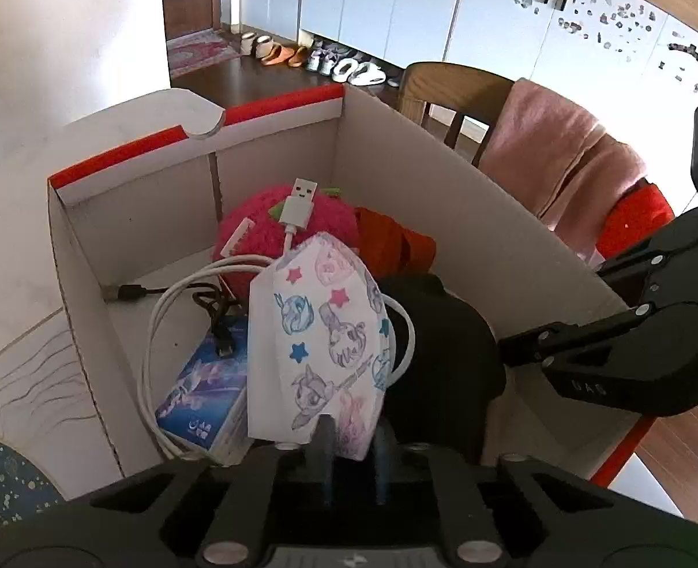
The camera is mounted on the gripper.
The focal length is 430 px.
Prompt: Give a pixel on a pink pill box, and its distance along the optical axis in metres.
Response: not in this picture

Prompt: is the pink plush toy closer than 0.1 m to the camera
Write 1 for yes and 0 for no.
Response: 0

Prompt: Is the spot at pixel <544, 155> nearer the camera than the blue tissue pack is? Write 1 for yes and 0 for no.
Response: 0

Prompt: Depth estimate for the spot at pixel <315, 466>, please. [metres]
Response: 0.090

